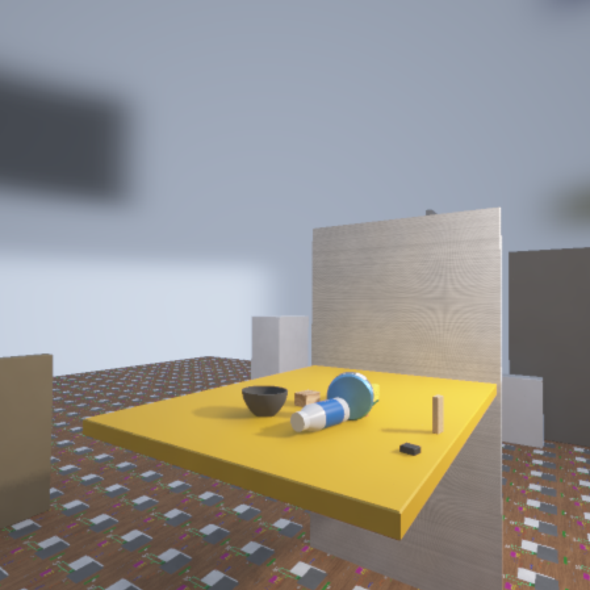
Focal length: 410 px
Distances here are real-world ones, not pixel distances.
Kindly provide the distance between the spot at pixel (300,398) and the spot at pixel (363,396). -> 16 centimeters.
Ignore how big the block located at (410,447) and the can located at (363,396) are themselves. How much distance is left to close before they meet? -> 14 centimeters.
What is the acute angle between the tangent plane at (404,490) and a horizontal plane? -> 1°.
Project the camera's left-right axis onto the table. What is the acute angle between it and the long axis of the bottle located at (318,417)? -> 49°.
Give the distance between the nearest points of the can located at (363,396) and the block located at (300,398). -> 6 centimeters.
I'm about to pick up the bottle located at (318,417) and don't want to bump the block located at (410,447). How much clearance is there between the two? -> 12 centimeters.
